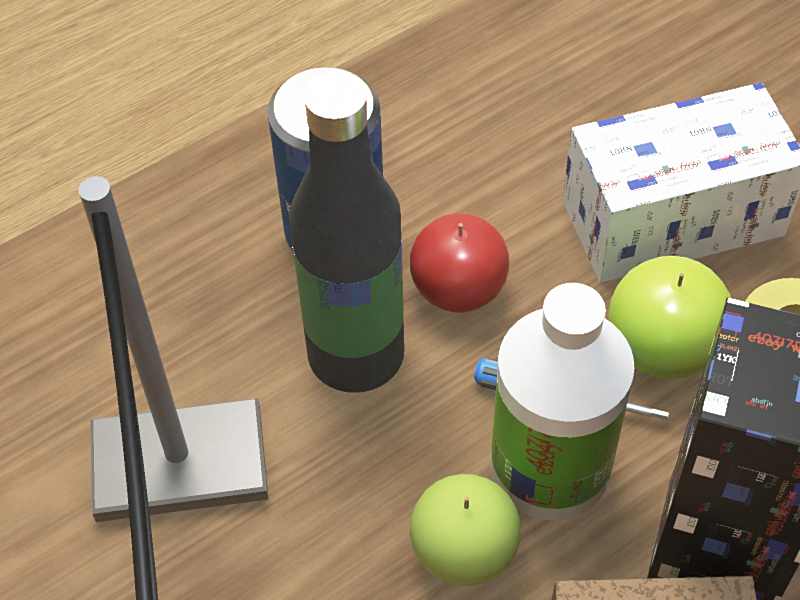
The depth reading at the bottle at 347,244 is 28.9 inches.
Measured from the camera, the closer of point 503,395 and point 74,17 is point 503,395.
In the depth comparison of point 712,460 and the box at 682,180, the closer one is point 712,460.
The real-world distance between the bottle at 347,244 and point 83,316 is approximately 9.2 inches.
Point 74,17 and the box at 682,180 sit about 58.7 inches from each other.
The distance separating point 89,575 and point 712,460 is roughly 14.1 inches.
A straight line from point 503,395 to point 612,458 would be 3.5 inches long.
